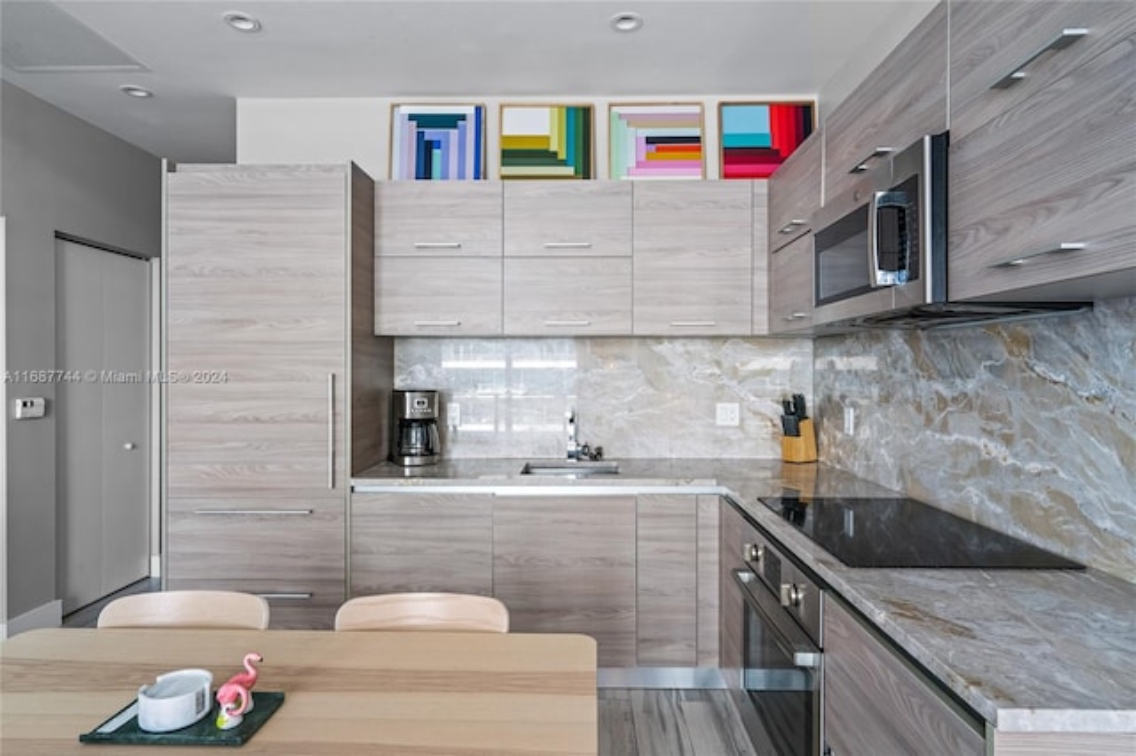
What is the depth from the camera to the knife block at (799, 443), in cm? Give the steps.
Opposite edges: (802, 419), (802, 463)
Physical span across the view ≈ 20.8 cm
Span in the image = 463 − 419 = 44 px
Focal length ≈ 660 px
Depth = focal length × physical span / span in the image = 660 × 20.8 / 44 = 312.0 cm
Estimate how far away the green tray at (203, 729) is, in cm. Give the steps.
Opposite edges: (81, 734), (269, 720)
Physical span across the view ≈ 29.5 cm
Span in the image = √((269 − 81)² + (734 − 720)²) = 189 px
Depth = focal length × physical span / span in the image = 660 × 29.5 / 189 = 103.0 cm
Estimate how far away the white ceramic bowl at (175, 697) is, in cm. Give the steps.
Opposite edges: (137, 700), (212, 700)
Physical span across the view ≈ 12.0 cm
Span in the image = 212 − 137 = 75 px
Depth = focal length × physical span / span in the image = 660 × 12.0 / 75 = 105.6 cm
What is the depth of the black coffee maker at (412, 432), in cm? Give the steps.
Opposite edges: (415, 388), (415, 465)
Physical span across the view ≈ 35.7 cm
Span in the image = 465 − 388 = 77 px
Depth = focal length × physical span / span in the image = 660 × 35.7 / 77 = 306.0 cm
